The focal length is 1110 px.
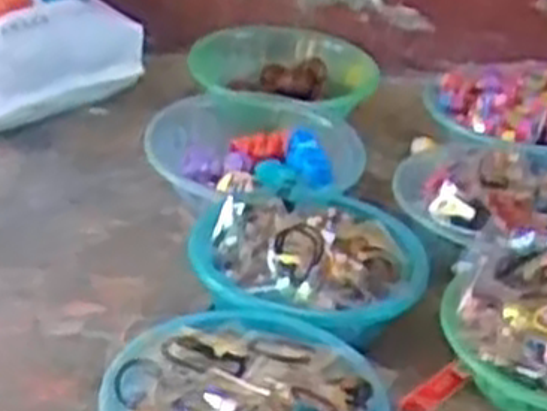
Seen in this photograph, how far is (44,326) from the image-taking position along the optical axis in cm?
105.0

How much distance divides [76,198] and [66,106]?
8.62 inches

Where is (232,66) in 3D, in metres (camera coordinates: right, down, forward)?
(-0.059, -0.196, 1.606)

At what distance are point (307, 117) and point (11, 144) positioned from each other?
0.374m

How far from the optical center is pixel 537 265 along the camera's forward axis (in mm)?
1040

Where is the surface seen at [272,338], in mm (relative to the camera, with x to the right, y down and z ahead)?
(-1, 113, 944)

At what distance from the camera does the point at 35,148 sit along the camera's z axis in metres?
1.434

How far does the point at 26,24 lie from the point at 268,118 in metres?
0.325

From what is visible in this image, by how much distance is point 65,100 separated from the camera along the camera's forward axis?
4.733 ft

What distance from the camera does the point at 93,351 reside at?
102.1 cm

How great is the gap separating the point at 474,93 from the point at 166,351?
2.261 feet

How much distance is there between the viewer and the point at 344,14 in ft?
5.249

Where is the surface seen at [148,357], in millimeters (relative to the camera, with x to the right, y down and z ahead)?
(-103, 125, 908)

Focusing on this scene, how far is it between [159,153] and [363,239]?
1.004ft

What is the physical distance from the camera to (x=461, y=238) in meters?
1.155

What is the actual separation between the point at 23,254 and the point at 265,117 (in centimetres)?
38.8

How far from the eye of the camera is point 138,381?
2.882ft

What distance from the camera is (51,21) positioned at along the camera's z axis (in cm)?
143.7
